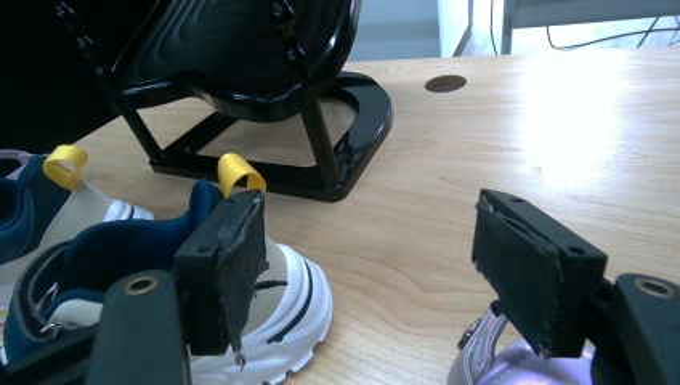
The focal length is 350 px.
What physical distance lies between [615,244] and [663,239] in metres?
0.025

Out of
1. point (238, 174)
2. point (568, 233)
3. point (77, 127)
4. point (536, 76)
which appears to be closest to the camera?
point (568, 233)

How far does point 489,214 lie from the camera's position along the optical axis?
0.091 metres

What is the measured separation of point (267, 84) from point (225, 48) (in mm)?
86

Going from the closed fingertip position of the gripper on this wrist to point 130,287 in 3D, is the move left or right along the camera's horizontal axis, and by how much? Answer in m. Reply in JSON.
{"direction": "left", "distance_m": 0.048}

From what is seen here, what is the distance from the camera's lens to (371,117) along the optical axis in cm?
37.7

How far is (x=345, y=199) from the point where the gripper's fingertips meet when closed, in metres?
0.188

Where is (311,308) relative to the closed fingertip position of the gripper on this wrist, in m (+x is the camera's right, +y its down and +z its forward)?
(-0.024, 0.058, 0.080)

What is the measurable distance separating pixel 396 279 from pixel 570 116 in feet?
0.776

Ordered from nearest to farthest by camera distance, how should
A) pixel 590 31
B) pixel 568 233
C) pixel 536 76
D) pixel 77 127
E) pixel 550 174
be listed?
pixel 568 233, pixel 550 174, pixel 536 76, pixel 77 127, pixel 590 31

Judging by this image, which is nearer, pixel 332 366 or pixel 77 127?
pixel 332 366

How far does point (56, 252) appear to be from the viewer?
17.0 centimetres

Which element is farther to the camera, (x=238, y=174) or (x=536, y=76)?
(x=536, y=76)

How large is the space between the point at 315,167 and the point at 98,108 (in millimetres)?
943

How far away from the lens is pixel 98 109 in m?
0.974

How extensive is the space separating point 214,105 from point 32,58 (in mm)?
933

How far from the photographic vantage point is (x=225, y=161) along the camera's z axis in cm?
16.2

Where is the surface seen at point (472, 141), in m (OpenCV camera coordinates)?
(0.123, -0.046, 0.322)

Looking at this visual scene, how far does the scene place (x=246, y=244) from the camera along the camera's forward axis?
8.3 centimetres

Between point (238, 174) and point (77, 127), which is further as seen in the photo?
point (77, 127)

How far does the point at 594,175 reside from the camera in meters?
0.258

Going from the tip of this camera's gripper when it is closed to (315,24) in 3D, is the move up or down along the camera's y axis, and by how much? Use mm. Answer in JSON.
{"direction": "up", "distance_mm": 133}

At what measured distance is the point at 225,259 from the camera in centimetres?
7.1

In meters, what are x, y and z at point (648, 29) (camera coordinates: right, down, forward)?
(1.423, -0.745, 1.596)

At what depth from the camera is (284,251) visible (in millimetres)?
204

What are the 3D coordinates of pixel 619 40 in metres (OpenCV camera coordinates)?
(1.408, -0.757, 1.736)

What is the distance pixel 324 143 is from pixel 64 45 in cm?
104.1
